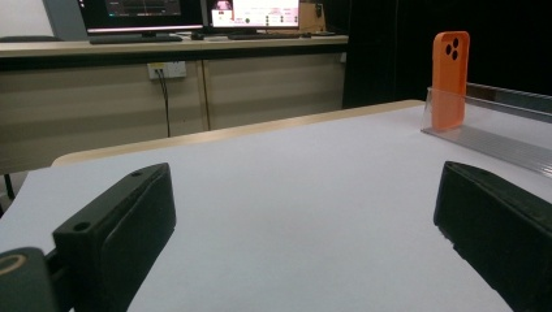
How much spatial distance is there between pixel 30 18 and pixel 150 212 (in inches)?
106.57

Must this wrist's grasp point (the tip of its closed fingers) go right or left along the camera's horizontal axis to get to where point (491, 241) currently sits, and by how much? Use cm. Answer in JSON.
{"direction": "right", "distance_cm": 4.3}

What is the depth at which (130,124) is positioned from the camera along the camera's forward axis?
1.348 meters

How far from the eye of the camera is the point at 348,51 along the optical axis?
1398 millimetres

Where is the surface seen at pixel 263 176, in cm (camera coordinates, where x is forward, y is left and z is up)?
(33.4, 1.4, -2.4)

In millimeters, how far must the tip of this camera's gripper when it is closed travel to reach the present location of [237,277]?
127

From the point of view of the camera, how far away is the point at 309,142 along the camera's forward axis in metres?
0.426

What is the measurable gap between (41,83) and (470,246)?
58.68 inches

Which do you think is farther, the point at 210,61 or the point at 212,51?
the point at 210,61

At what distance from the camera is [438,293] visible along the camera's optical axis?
19.1cm

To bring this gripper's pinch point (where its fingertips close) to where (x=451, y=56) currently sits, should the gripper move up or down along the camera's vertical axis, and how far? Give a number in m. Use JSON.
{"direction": "up", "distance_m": 0.161}

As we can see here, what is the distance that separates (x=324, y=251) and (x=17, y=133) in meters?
1.456

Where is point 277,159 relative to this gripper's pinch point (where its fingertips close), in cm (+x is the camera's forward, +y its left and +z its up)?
(26.2, 0.7, 0.2)

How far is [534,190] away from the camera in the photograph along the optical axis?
307mm

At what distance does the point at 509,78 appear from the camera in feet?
3.123

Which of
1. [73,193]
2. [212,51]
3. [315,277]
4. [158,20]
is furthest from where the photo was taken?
[158,20]

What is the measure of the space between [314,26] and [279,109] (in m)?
0.758

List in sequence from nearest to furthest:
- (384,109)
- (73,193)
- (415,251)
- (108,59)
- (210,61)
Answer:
(415,251) → (73,193) → (384,109) → (108,59) → (210,61)

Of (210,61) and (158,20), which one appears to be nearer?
(210,61)

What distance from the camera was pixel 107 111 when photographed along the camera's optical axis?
4.201ft

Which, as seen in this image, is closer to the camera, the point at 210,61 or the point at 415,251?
the point at 415,251

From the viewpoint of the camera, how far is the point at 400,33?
4.393 feet

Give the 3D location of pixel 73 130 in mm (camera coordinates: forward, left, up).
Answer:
(1246, 900, 111)

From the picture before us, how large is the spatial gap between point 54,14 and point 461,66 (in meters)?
2.433

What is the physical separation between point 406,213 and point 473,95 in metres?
0.311

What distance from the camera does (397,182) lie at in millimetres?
321

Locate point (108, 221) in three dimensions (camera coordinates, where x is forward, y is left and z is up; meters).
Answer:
(0.060, 0.036, -0.014)
